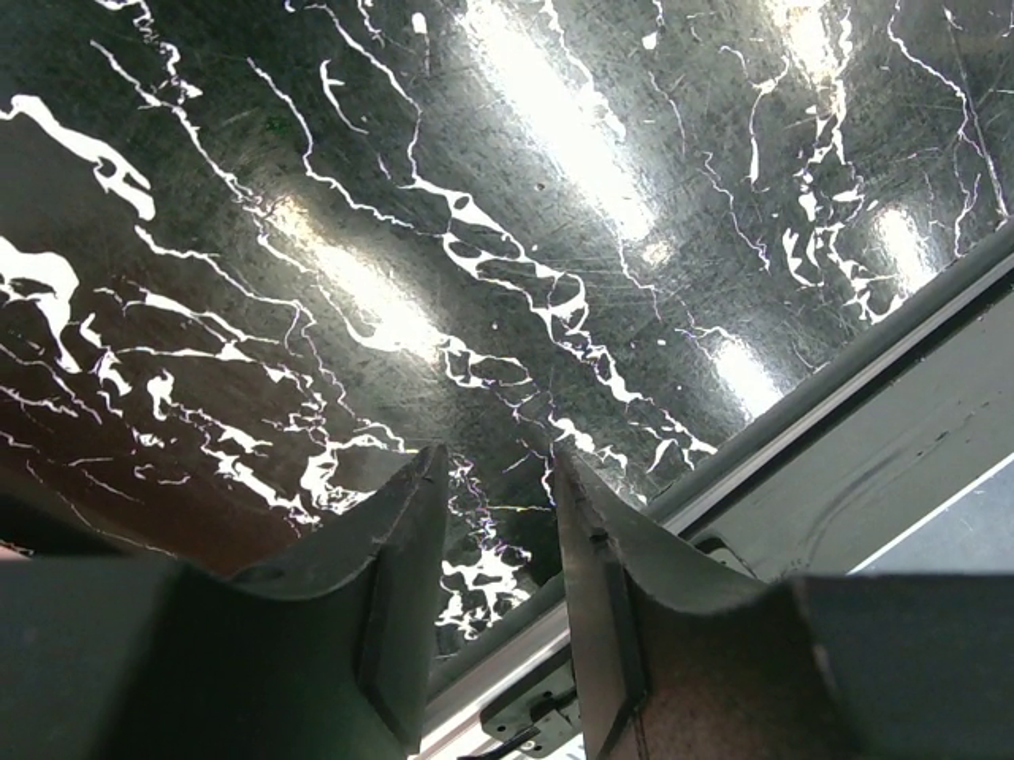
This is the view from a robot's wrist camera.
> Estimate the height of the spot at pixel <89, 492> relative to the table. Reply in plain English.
Measured up from the table, the spot at pixel <89, 492> is at 0.0 centimeters.
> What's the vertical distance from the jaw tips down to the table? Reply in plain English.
The tool tip's height over the table is 13.7 centimeters.
